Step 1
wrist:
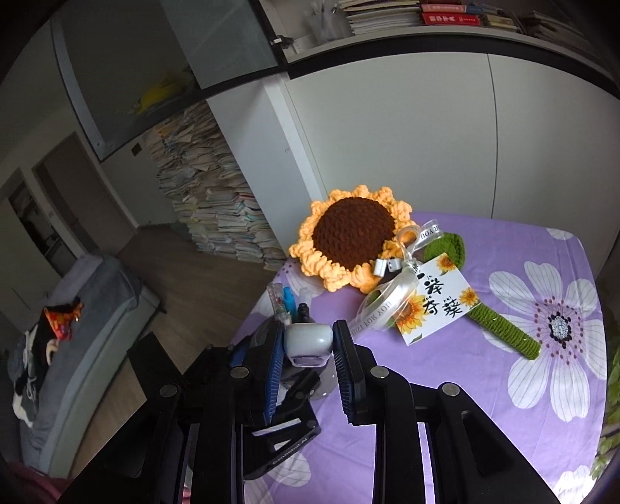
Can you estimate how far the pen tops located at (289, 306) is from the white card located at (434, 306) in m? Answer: 0.184 m
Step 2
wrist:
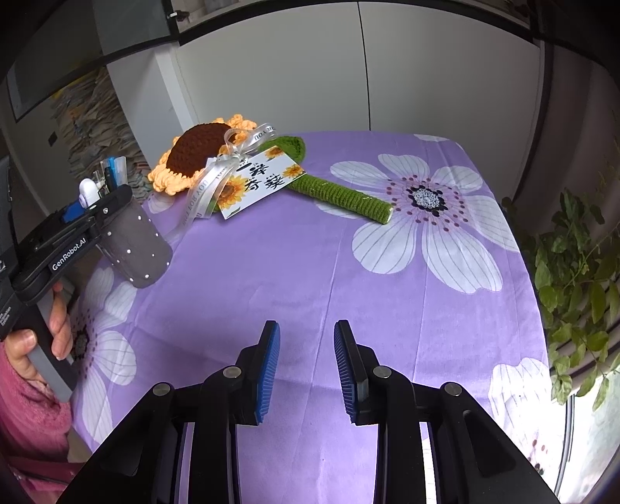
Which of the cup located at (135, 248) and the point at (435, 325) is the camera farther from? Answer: the cup located at (135, 248)
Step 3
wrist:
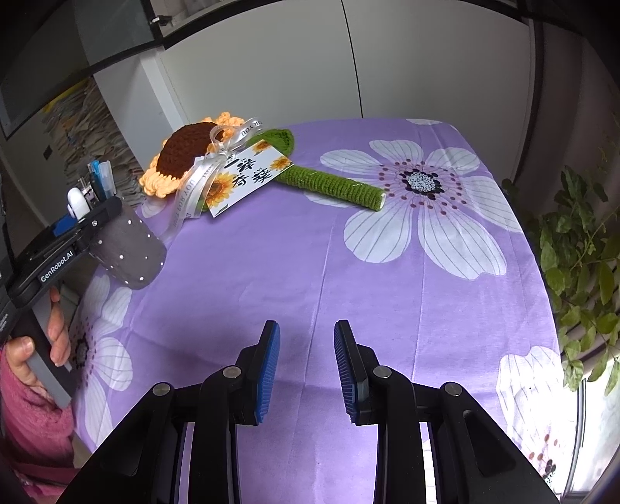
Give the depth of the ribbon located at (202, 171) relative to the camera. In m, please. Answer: 0.251 m
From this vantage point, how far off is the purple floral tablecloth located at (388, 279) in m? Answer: 0.181 m
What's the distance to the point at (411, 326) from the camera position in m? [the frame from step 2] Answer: 0.170 m
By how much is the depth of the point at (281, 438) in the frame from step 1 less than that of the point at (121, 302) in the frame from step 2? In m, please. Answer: 0.085 m
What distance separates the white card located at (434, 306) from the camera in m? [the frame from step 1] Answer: 0.263 m
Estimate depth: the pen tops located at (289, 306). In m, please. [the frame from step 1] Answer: 0.200 m
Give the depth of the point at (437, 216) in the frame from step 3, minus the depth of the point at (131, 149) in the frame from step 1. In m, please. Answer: -1.475 m
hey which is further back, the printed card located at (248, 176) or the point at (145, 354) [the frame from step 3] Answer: the printed card located at (248, 176)
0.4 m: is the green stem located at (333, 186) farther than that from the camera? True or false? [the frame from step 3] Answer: false
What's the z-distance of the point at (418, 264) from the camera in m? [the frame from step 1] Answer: 0.298 m
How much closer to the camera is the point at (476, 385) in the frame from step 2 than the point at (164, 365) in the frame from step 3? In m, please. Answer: 0.043 m
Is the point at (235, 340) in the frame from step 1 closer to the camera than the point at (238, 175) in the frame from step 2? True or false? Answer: false
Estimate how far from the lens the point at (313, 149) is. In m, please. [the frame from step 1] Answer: 0.659 m
